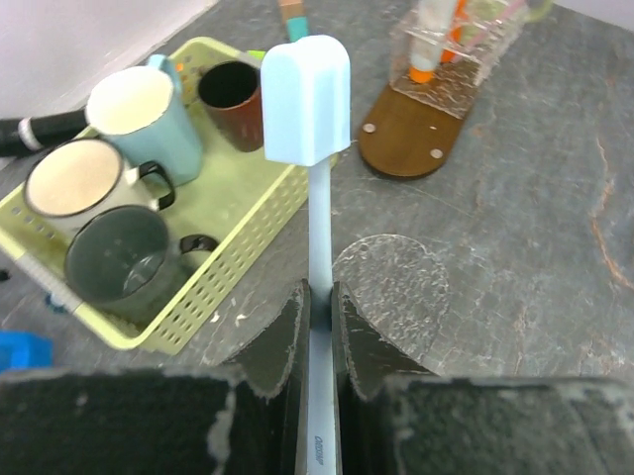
Range to the spot at pixel (406, 348)? Roughly is fine. Use a full sentence. From the look of it, the spot at pixel (406, 348) is 0.38 metres from the camera.
How far does the camera sit from the spot at pixel (416, 144)? Roughly is fine. Use a full sentence. The camera is separated from the spot at pixel (416, 144) by 0.45 metres.
Tell which is farther away: the spot at pixel (489, 123) or the spot at pixel (507, 391). Use a full sentence. For the spot at pixel (489, 123) versus the spot at pixel (507, 391), the deeper object is the spot at pixel (489, 123).
distance camera the spot at pixel (294, 20)
Roughly is fine. Use a full sentence. In camera coordinates, the spot at pixel (294, 20) has a depth of 0.57 metres.
distance from camera to the spot at pixel (317, 259)? Roughly is fine. Use a full sentence. The spot at pixel (317, 259) is at a depth of 0.13 metres.
Determine the distance from the spot at pixel (481, 296) to the spot at pixel (294, 20). Roughly is fine. Use a full sentence. The distance separating the spot at pixel (481, 296) and the spot at pixel (294, 20) is roughly 0.43 metres.
